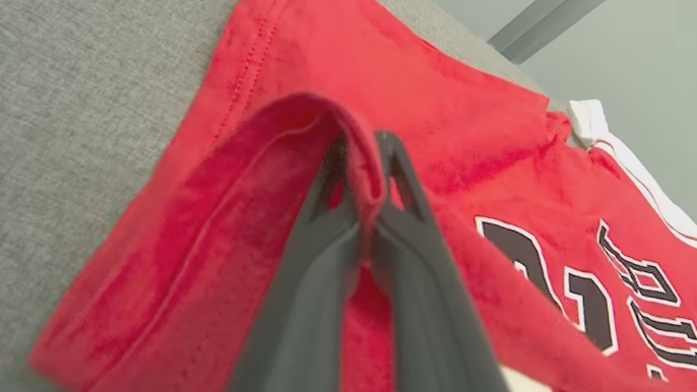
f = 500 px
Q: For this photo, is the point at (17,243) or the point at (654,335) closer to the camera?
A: the point at (17,243)
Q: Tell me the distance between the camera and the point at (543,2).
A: approximately 62.9 cm
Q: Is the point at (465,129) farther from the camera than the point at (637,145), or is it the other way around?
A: the point at (637,145)
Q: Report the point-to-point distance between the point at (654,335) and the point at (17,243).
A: approximately 26.6 cm
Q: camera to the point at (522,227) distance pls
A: approximately 23.2 cm
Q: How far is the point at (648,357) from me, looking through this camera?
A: approximately 23.4 cm
